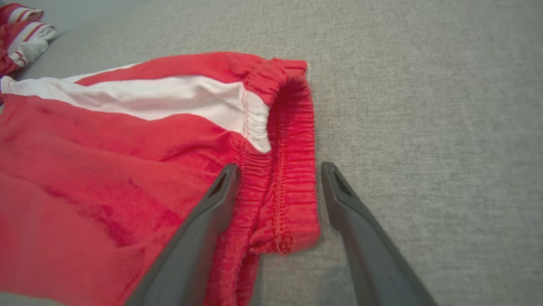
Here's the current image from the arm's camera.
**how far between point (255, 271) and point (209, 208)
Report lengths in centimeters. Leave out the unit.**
3.7

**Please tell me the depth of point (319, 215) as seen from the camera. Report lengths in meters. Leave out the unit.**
0.094

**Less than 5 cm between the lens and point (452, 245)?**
no

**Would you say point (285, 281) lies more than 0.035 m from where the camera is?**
yes

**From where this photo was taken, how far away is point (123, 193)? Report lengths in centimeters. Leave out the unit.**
10.7

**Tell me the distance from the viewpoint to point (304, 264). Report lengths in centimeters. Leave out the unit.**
8.8

